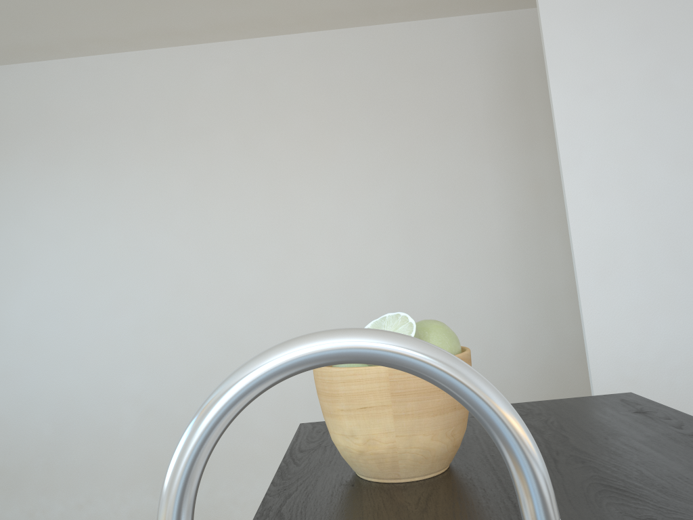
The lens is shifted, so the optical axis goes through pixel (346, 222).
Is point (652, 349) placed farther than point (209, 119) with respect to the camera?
No

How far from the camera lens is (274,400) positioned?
3.28 m

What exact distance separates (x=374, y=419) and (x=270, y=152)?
9.38ft

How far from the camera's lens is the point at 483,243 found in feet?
11.0

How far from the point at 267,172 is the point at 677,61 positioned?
2.12m

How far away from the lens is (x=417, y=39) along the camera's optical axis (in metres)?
3.48

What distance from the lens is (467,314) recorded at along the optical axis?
330 centimetres

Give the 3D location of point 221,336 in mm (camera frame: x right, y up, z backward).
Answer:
(-694, -633, -3329)

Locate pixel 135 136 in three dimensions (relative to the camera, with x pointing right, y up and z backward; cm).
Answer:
(-122, 50, -347)

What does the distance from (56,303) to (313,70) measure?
1976mm

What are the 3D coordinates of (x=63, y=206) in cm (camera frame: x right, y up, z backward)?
(-162, 9, -344)

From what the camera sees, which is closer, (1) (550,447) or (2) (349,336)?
(2) (349,336)

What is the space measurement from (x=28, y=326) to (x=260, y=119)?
1.75 meters

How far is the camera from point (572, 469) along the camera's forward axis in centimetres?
69

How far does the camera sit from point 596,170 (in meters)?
2.00

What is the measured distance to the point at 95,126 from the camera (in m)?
3.49

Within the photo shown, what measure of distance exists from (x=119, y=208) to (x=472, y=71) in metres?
2.17

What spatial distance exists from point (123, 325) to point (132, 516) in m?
1.02

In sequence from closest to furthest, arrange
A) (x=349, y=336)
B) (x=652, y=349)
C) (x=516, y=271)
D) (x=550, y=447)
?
(x=349, y=336) < (x=550, y=447) < (x=652, y=349) < (x=516, y=271)

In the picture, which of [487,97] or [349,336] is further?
[487,97]

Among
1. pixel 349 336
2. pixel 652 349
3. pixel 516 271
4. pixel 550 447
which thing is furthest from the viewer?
pixel 516 271

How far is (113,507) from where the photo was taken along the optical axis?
10.6 feet

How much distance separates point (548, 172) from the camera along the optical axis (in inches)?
133
